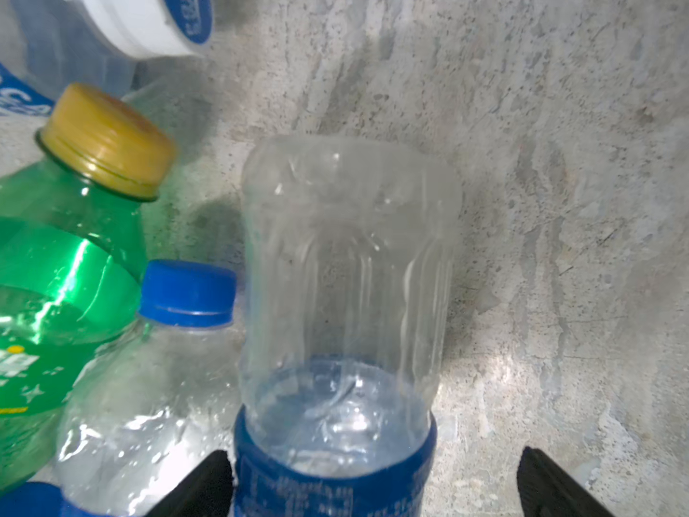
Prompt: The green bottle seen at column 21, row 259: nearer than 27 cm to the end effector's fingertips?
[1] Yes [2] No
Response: 1

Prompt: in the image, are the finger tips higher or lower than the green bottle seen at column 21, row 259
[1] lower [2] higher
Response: 1

